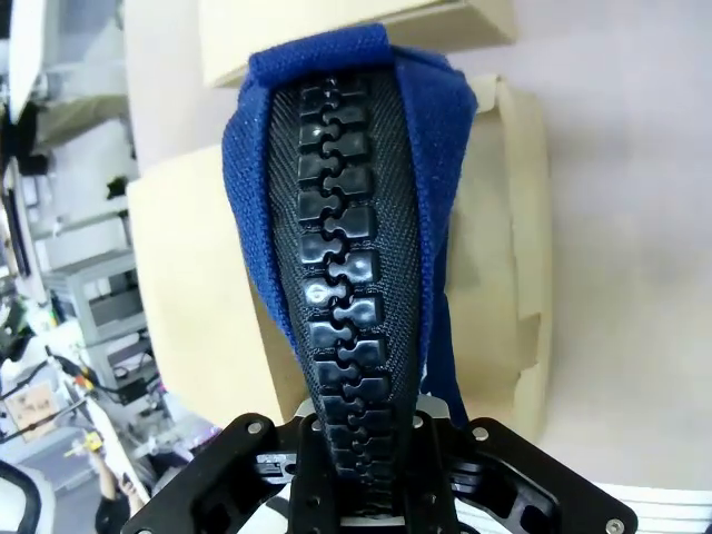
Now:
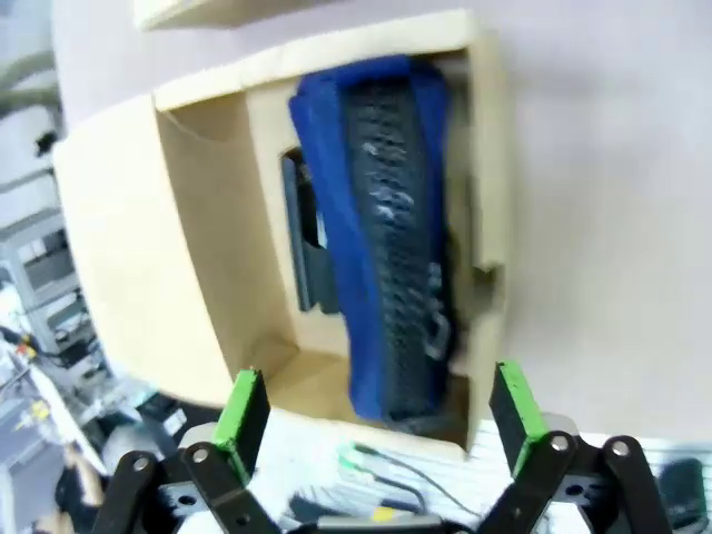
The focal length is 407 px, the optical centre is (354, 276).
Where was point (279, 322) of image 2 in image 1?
hidden
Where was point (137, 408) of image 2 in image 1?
[191, 450]
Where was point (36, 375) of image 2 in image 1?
[91, 407]
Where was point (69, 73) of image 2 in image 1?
[141, 122]
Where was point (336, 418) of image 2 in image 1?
hidden
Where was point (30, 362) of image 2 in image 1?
[87, 394]
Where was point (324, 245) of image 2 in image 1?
hidden
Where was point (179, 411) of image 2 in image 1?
hidden
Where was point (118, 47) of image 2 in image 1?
[188, 100]
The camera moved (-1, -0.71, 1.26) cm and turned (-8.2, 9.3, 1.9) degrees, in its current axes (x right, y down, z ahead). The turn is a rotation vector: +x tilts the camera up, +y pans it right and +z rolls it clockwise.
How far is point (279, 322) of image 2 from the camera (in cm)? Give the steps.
Match in image 1: hidden, so can't triangulate
Estimated depth ≈ 34.4 cm
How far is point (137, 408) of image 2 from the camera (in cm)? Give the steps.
Match in image 1: (191, 450)
Lens distortion: too large to triangulate
Estimated depth ≈ 175.2 cm
